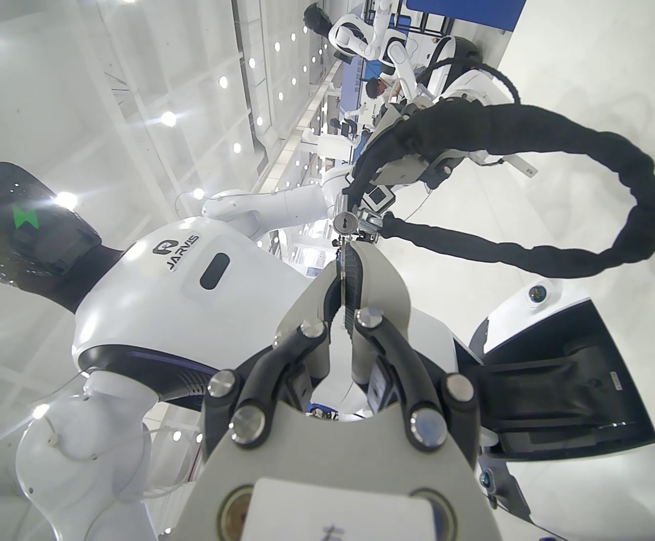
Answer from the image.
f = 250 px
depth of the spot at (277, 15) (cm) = 476.7
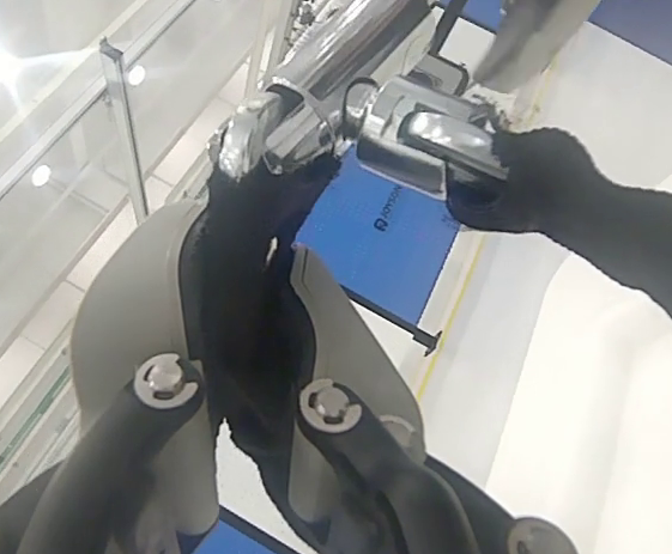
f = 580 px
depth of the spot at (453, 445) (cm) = 259.1
